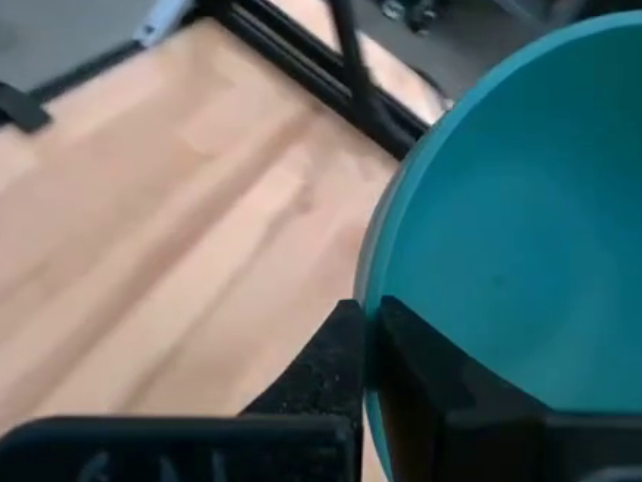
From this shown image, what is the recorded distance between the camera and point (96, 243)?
37.1cm

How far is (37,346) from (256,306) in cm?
16.0

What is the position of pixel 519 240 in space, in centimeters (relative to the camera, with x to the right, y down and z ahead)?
(6.7, 0.0, 16.1)

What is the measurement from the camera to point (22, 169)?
37.7 cm

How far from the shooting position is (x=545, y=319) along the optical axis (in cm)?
16.8

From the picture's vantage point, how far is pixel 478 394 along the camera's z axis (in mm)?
63

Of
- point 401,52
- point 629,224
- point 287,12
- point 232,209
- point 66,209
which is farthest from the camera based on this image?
point 401,52

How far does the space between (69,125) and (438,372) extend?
0.44 metres

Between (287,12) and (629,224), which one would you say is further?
(287,12)

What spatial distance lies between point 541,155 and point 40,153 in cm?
39.0

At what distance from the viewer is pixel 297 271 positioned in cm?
43.1

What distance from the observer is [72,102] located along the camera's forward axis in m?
0.43

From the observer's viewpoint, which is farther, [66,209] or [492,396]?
[66,209]

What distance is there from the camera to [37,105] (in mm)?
406

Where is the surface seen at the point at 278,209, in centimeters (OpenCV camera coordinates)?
(-4.1, -3.1, 45.9)

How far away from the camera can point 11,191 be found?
14.33 inches

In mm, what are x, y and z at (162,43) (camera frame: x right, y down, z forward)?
(-175, -218, 516)

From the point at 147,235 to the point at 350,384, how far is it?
14.10 inches

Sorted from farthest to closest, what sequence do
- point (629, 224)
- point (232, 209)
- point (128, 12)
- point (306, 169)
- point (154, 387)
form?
point (128, 12)
point (306, 169)
point (232, 209)
point (154, 387)
point (629, 224)

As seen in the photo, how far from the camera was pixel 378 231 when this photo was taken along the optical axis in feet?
0.36

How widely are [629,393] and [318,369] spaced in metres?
0.15

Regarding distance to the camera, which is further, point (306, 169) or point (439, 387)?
point (306, 169)

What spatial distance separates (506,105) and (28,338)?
1.075 feet
